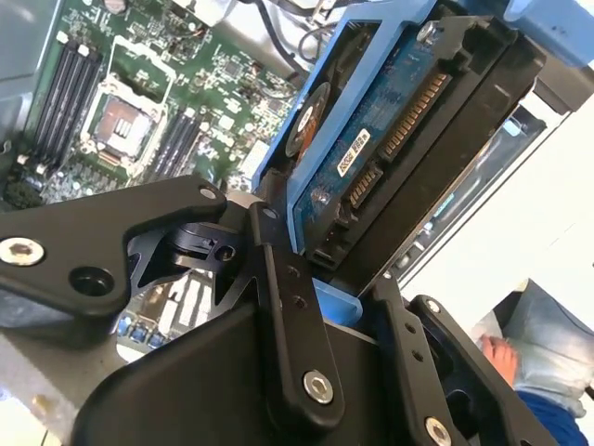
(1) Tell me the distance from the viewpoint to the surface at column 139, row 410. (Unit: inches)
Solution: About 2.3 in
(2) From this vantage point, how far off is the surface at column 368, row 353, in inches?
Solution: About 3.8 in
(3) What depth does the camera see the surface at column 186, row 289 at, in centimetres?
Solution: About 49.1 cm
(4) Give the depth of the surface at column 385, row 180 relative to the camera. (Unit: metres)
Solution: About 0.105 m
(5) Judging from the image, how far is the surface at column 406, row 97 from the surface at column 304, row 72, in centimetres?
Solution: About 32.9 cm
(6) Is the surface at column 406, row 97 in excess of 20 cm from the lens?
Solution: No
